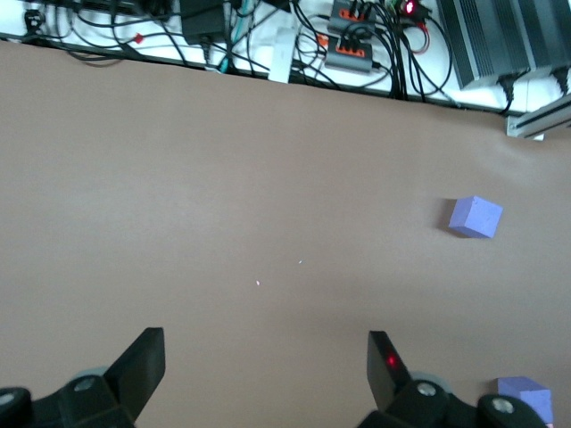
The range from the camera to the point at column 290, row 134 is 27 in.
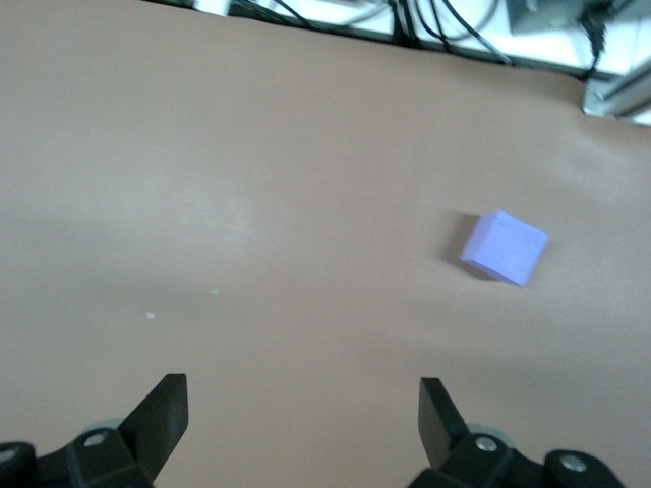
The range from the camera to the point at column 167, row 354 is 20 in.
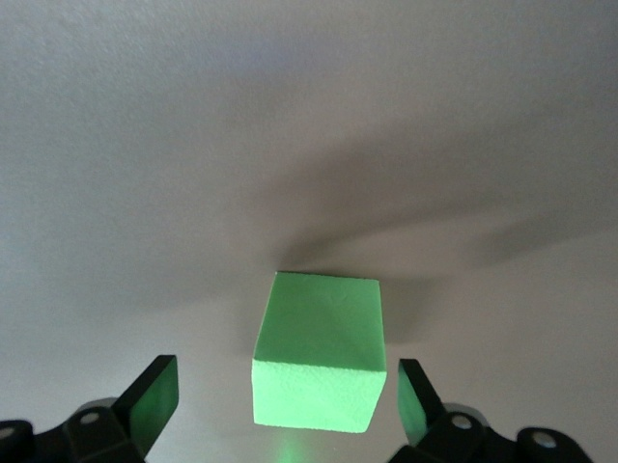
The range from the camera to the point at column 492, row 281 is 8 in.
